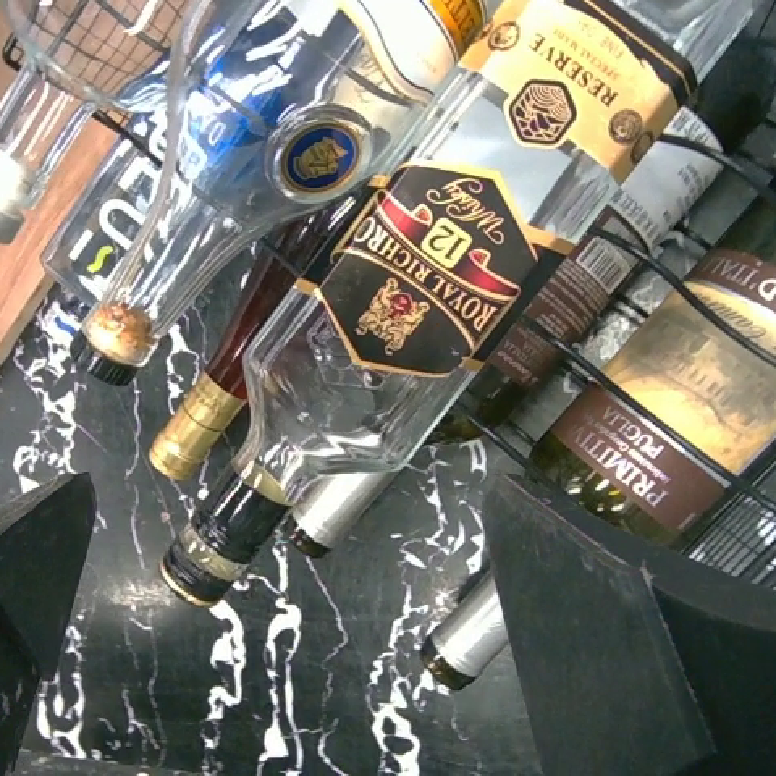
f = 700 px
- If the left and right halves of the photo were swapped, would the black cap at column 101, row 367 end up in the right half?
= yes
- Sliding the camera sideways to get the black cap at column 101, row 367 out of the shot quickest, which way should it move, left or right?
= right
- Suppose the image is a map with north at the bottom. Is the whisky bottle at column 548, row 117 north of the black cap at column 101, row 367?
= no
- From the camera's view, which side of the gripper, left or right, is the same side the whisky bottle at column 548, row 117 is on?
= right
- If the robot shifts sideways to the camera's left, does it go away from or toward the whisky bottle at column 548, row 117?
= away from
